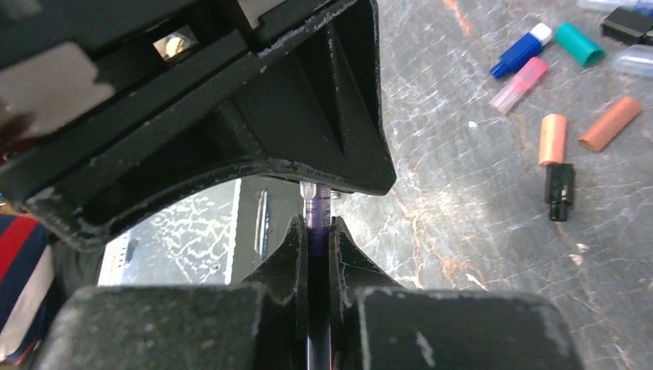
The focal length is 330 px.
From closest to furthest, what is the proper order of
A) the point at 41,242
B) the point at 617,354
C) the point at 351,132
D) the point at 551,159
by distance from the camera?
the point at 351,132 → the point at 617,354 → the point at 551,159 → the point at 41,242

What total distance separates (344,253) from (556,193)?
0.159 meters

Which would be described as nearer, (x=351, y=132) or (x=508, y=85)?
(x=351, y=132)

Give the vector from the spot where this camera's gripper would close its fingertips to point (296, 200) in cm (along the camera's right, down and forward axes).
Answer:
(-2.8, -0.2, 20.1)

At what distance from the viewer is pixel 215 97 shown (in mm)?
63

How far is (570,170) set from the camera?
0.192 metres

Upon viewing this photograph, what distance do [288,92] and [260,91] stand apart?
0.037ft

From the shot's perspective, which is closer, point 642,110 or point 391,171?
point 391,171

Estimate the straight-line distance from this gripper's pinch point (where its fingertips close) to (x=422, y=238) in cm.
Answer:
12.8

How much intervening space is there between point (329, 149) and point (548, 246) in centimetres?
16.7

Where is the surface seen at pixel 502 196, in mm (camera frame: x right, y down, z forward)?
(118, 7, 221)

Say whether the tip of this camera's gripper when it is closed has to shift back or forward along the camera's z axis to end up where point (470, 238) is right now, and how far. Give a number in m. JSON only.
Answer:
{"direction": "forward", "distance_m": 0.078}

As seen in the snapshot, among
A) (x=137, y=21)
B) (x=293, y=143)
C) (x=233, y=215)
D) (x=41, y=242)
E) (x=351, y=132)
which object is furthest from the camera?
(x=41, y=242)

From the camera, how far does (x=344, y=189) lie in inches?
4.83

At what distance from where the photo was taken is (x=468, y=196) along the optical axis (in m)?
0.235

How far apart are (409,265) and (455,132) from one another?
0.350 feet

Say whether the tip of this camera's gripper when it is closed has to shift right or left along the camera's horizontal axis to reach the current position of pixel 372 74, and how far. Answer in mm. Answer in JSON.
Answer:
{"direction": "right", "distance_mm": 18}

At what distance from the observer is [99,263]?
2.423ft

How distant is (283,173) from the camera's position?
0.288 feet

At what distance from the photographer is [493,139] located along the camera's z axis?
0.765 ft

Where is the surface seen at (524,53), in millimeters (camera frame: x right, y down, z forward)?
(135, -90, 223)

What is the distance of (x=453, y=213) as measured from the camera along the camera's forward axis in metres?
0.239

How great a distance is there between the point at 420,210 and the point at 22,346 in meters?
0.986

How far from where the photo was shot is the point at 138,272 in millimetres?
561

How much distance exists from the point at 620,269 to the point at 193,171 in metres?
0.217

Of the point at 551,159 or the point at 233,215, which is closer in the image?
the point at 551,159

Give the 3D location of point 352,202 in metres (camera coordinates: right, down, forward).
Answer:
(0.025, 0.015, 0.302)
